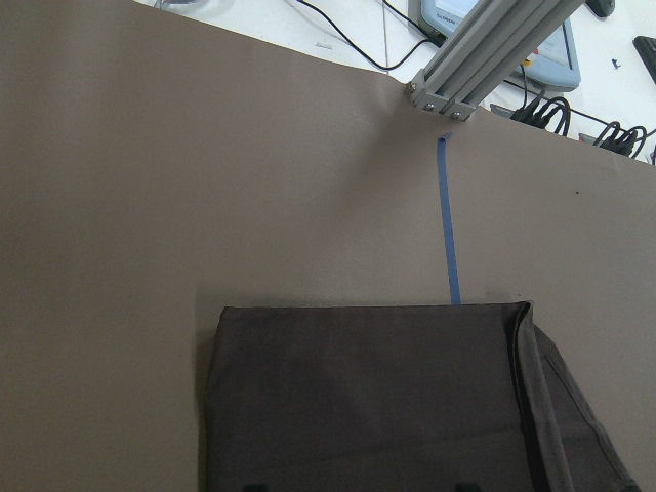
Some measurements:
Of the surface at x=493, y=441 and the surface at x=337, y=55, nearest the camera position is the surface at x=493, y=441.
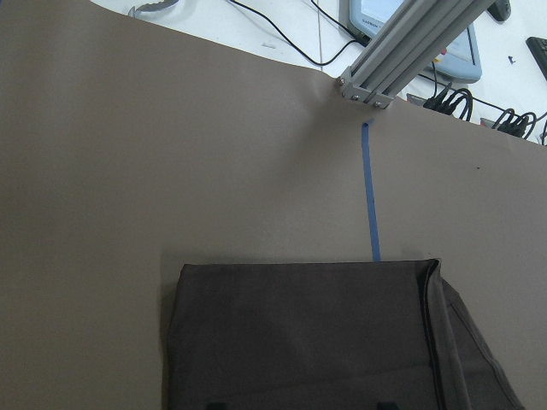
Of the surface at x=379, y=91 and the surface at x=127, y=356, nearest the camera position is the surface at x=127, y=356.
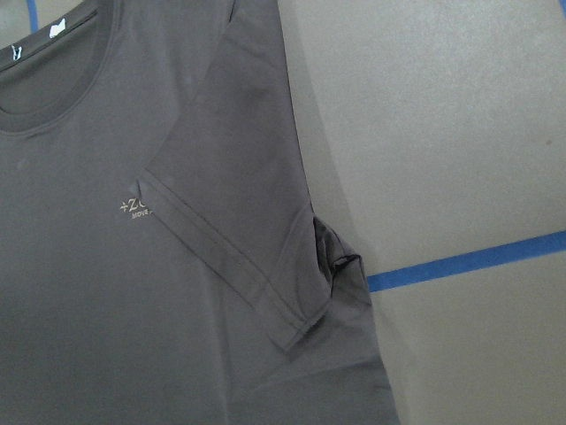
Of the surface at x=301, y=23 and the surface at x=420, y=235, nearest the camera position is the surface at x=420, y=235.
